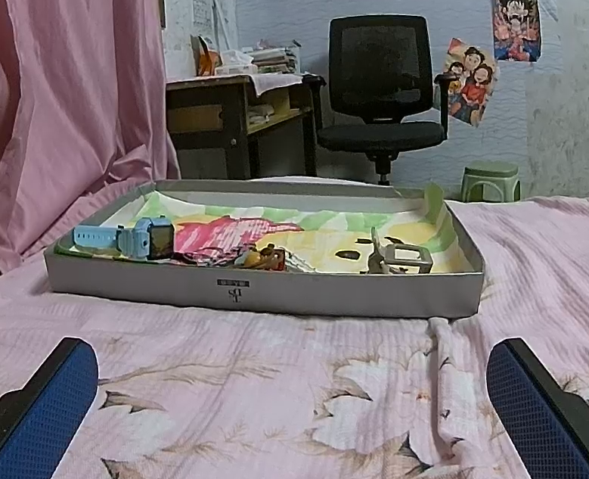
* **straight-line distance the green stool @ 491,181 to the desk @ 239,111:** 126 cm.
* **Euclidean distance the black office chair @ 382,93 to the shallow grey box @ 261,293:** 179 cm.
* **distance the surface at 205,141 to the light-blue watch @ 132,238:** 86 cm.
